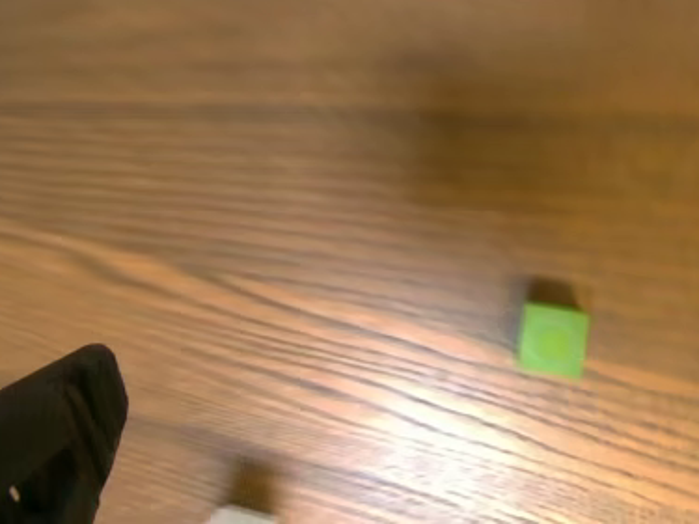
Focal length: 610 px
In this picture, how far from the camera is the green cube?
26 centimetres

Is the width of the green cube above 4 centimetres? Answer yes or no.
No

